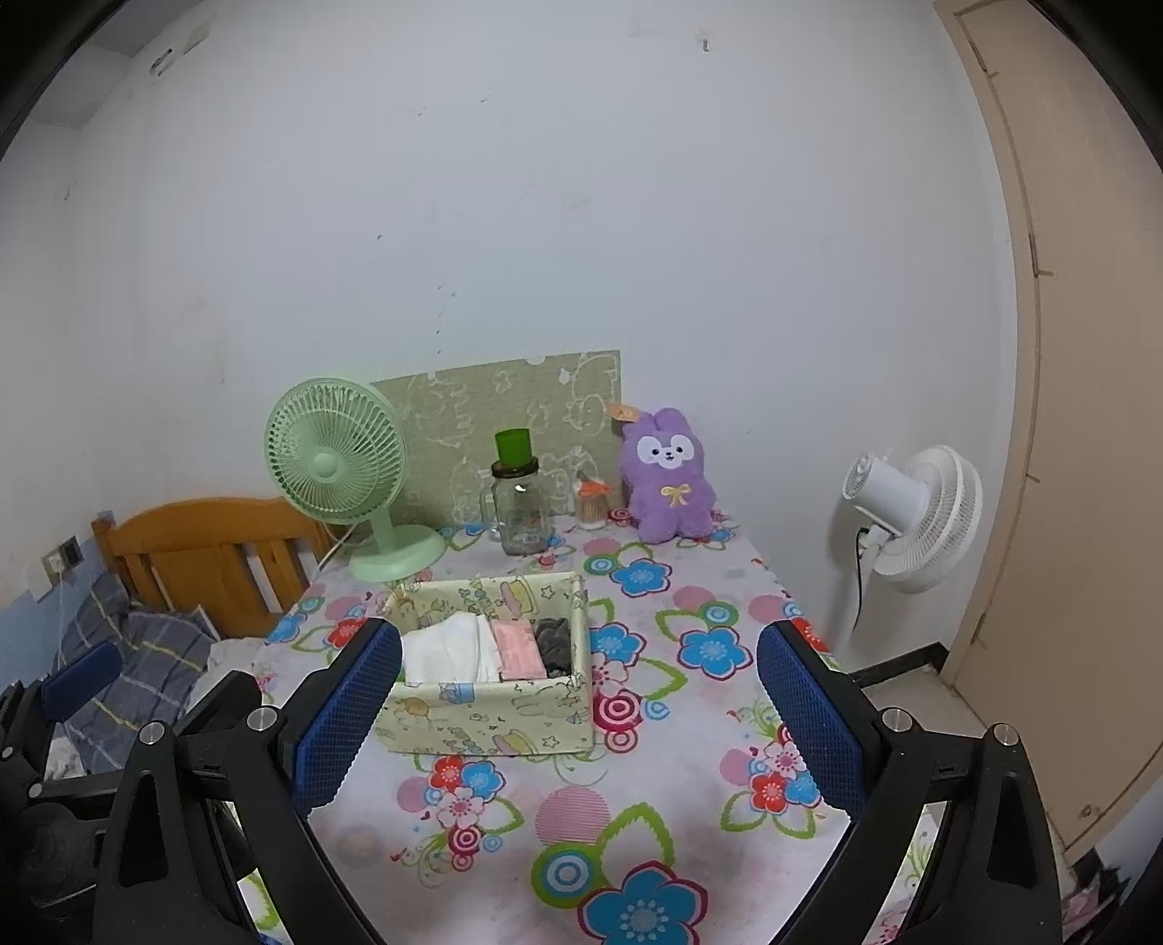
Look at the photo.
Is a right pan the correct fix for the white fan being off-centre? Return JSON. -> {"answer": "yes"}
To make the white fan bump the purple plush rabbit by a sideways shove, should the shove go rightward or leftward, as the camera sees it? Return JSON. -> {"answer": "leftward"}
